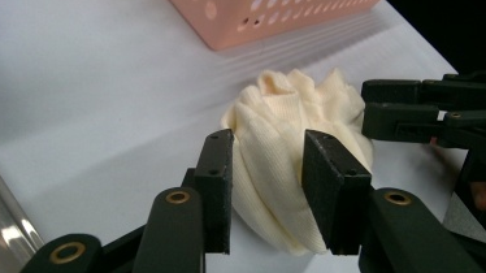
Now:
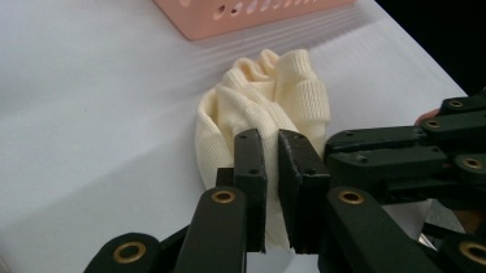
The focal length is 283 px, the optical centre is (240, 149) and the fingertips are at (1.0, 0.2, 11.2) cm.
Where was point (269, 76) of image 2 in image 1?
[293, 88]
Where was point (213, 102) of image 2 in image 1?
[233, 115]
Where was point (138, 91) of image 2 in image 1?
[166, 101]
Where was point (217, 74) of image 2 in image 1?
[239, 85]
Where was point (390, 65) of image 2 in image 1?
[406, 72]
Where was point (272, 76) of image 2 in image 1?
[296, 87]
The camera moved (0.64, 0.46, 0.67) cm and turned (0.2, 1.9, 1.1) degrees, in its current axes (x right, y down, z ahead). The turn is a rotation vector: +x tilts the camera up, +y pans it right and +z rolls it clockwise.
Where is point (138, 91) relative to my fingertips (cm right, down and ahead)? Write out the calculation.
Match in image 1: (166, 101)
Lens distortion: small
Corrected for the turn = (166, 101) rotated by (-0.2, -1.9, -1.1) degrees = (155, 103)
Shift in x = 155 - 138 = 17 px
Pixels from centre = 155 - 240 = -85 px
Depth = (focal length * move right - pixels from centre * move ahead) / shift = (283 * 0.64 - (-85) * 0.67) / 17 = (181.12 - (-56.95)) / 17 = 238.07 / 17 = 14.0 cm
Right of the camera = (x - centre x) * depth / focal length = (138 - 240) * 14.0 / 283 = -5.0 cm
Down from the camera = (y - centre y) * depth / focal length = (91 - 149) * 14.0 / 283 = -2.9 cm
From the fingertips = (right, down, depth) - fingertips = (-5.0, -2.9, 14.0) - (1.0, 0.2, 11.2) = (-6.0, -3.1, 2.8) cm
Would closing now pinch that exact spot? no
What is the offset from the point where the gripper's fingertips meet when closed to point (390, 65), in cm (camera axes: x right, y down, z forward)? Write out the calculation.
Match in image 1: (406, 72)
Lens distortion: small
Corrected for the turn = (406, 72) rotated by (-0.2, -1.9, -1.1) degrees = (392, 71)
Shift in y = 71 - 65 = 6 px, too small to triangulate
Depth by eye: about 29.4 cm
Right of the camera = (x - centre x) * depth / focal length = (390 - 240) * 29.4 / 283 = 15.6 cm
Down from the camera = (y - centre y) * depth / focal length = (65 - 149) * 29.4 / 283 = -8.7 cm
From the fingertips = (right, down, depth) - fingertips = (15.6, -8.7, 29.4) - (1.0, 0.2, 11.2) = (14.6, -8.9, 18.2) cm
Would closing now pinch that exact spot? no
